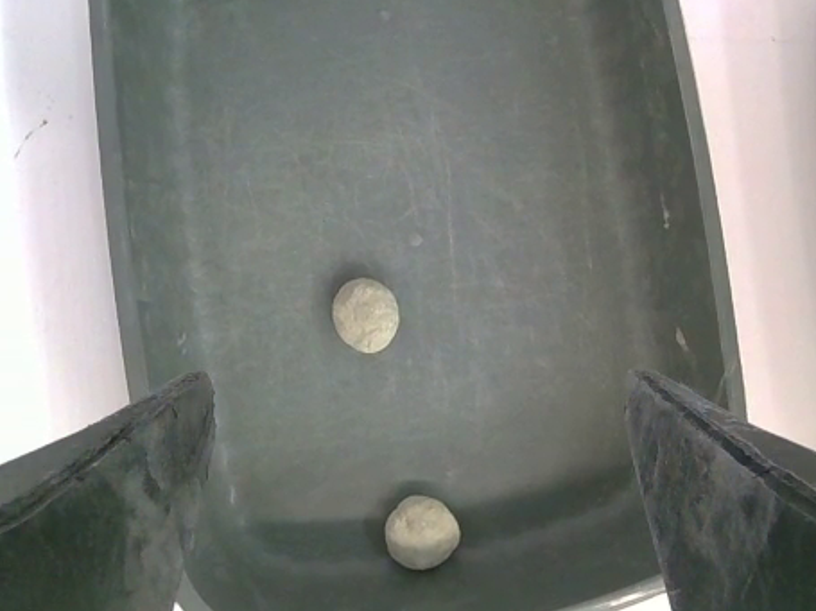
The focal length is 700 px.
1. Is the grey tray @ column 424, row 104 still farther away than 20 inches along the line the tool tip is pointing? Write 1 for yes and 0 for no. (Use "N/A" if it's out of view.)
0
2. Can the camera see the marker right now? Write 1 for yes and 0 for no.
0
